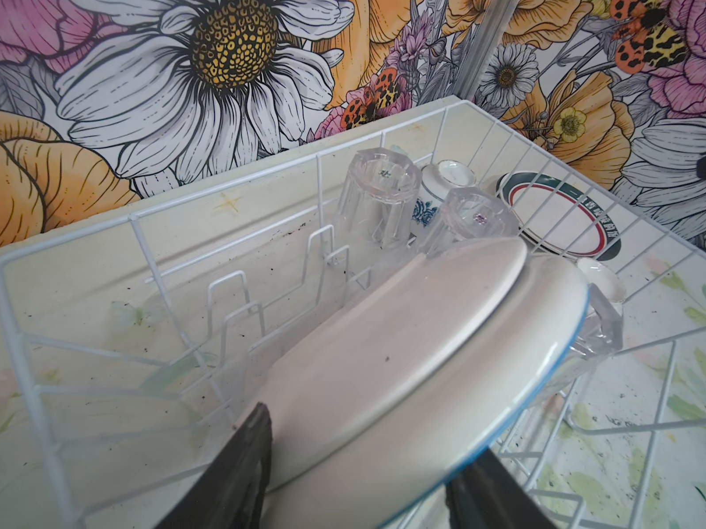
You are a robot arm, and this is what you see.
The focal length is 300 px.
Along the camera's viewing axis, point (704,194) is 20.2 in out.
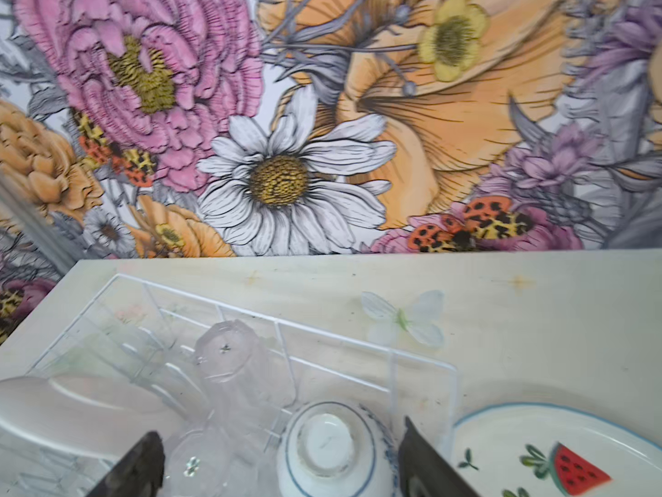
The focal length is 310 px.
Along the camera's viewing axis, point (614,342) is 14.0 in out.
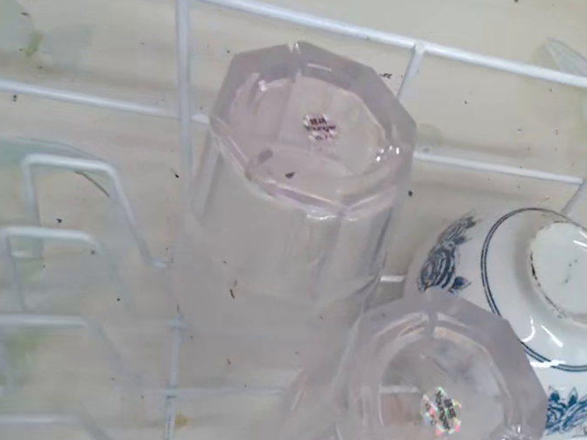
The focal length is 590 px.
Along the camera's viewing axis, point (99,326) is 10.8 in out.
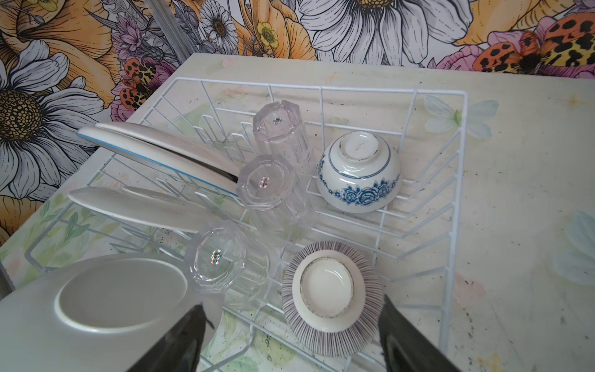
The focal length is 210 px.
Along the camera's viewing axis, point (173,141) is 8.4 in out.
